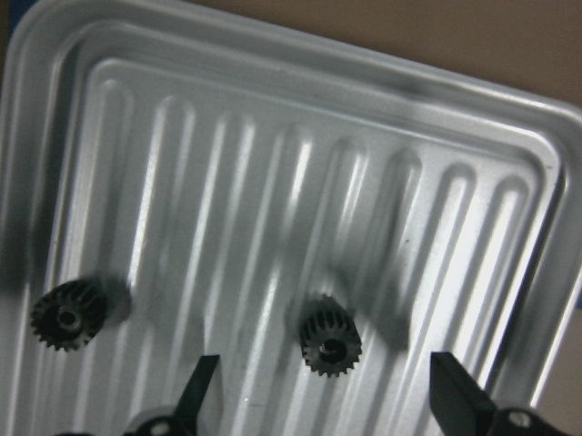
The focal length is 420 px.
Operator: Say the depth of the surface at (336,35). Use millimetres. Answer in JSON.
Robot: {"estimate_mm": 140}
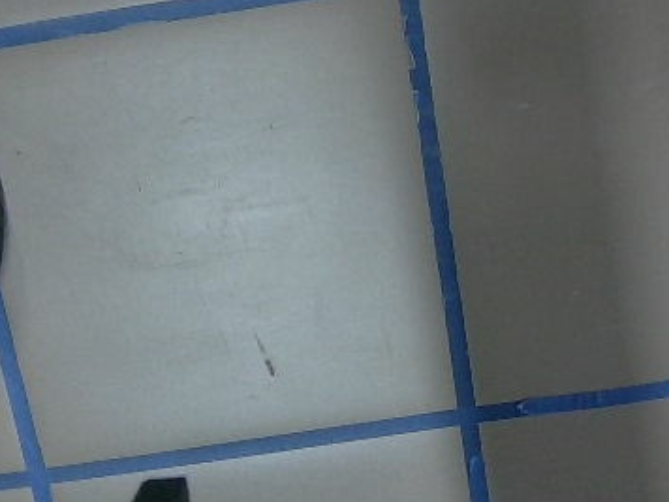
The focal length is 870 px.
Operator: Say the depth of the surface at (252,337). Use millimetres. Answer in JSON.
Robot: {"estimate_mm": 478}
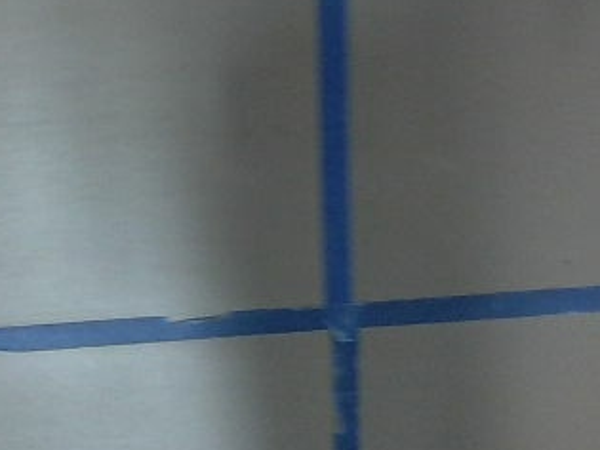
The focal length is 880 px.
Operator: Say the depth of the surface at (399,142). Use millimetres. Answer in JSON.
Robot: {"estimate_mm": 307}
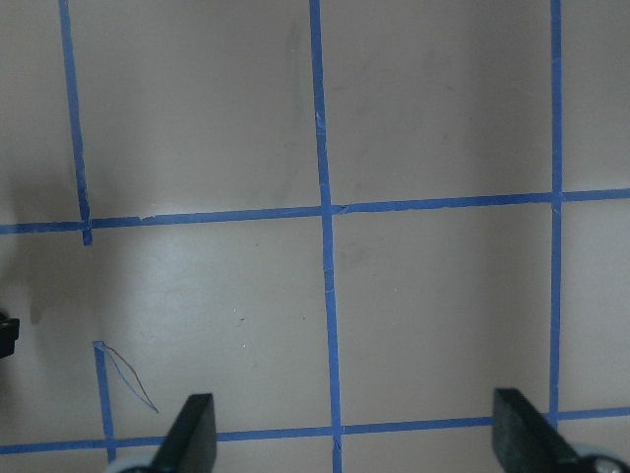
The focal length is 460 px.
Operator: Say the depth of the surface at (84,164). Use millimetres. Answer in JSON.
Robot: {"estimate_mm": 458}
